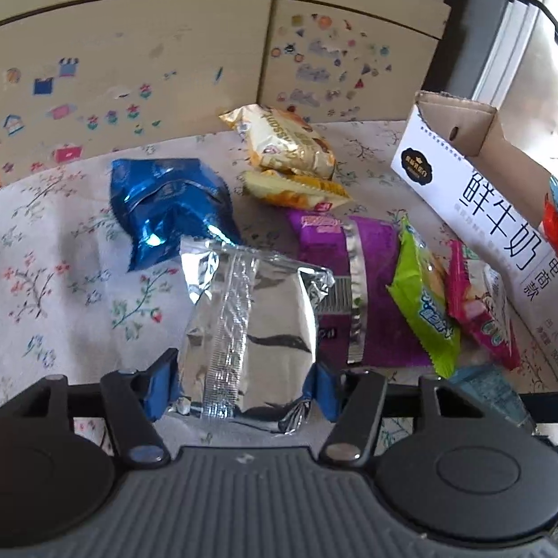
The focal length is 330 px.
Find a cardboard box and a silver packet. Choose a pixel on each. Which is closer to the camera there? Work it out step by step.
Cardboard box: at (480, 183), depth ≈ 21.0 cm
Silver packet: at (247, 355), depth ≈ 12.9 cm
Compare the depths: 12.9 < 21.0
Answer: silver packet
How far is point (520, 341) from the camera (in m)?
0.188
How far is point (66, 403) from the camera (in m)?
0.076
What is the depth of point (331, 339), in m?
0.169
